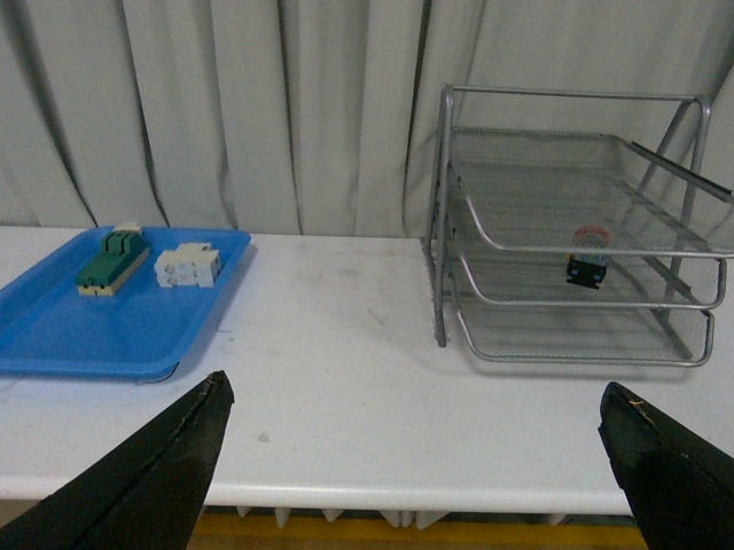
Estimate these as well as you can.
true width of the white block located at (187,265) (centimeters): 8.6
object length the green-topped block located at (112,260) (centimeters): 12.1
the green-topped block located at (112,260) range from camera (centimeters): 62.1
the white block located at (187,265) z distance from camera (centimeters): 61.0
